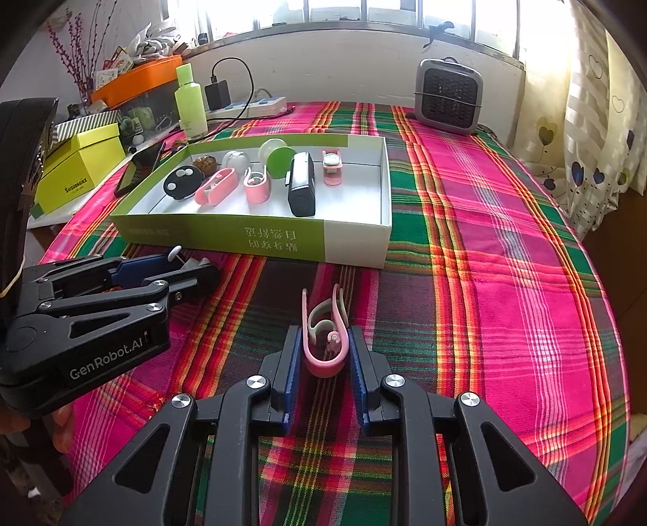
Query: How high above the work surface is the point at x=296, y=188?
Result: roughly 2.8 cm
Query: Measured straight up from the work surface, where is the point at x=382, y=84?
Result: roughly 4.0 cm
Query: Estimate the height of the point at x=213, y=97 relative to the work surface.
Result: roughly 5.9 cm
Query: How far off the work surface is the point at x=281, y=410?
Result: roughly 4.2 cm
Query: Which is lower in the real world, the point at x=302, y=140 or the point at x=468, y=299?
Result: the point at x=468, y=299
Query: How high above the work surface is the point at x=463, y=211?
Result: roughly 0.0 cm
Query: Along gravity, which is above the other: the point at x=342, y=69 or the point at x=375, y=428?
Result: the point at x=342, y=69
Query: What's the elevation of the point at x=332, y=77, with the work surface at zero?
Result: roughly 5.5 cm
